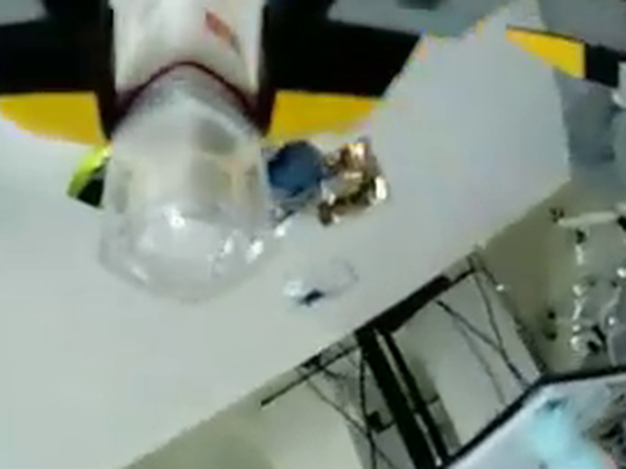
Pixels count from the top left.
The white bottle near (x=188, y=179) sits 3.5in from the camera.
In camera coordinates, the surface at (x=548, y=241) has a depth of 82.0in.
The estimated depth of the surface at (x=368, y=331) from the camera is 32.4in.
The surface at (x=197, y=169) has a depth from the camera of 3.5in.
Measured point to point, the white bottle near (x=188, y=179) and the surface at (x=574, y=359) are 144.5in apart.
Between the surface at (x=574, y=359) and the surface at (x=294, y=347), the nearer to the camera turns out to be the surface at (x=294, y=347).
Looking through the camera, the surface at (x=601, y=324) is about 101.7in away.
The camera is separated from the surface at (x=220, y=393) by 20.0in.
